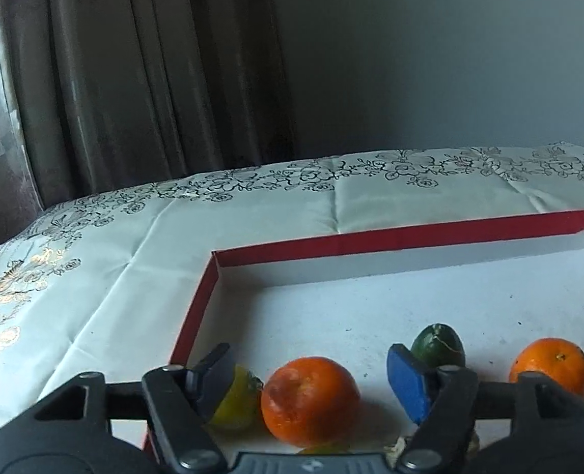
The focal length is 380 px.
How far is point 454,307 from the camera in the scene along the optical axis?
22.6cm

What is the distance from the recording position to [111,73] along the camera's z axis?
2.110ft

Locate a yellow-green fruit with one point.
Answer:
[236,399]

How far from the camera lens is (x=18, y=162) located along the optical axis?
0.543 m

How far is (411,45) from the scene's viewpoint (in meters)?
0.932

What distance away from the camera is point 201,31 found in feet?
3.059

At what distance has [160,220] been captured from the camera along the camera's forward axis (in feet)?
1.359

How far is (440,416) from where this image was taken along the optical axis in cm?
7.0

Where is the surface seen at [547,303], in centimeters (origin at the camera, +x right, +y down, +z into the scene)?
(17.1, 4.3, 21.1)

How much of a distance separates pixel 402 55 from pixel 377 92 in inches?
5.55

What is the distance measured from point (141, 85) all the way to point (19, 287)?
0.527 m

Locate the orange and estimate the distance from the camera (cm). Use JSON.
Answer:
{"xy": [311, 402], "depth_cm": 14.9}

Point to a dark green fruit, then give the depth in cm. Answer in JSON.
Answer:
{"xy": [440, 346], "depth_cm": 16.1}

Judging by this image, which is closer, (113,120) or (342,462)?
(342,462)

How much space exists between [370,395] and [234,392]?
70 millimetres

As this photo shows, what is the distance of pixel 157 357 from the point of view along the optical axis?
0.229m

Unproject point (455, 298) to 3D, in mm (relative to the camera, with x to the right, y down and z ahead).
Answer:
(108, 40, 233)

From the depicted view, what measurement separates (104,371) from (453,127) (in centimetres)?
105.0

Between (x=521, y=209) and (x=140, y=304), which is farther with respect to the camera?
(x=521, y=209)
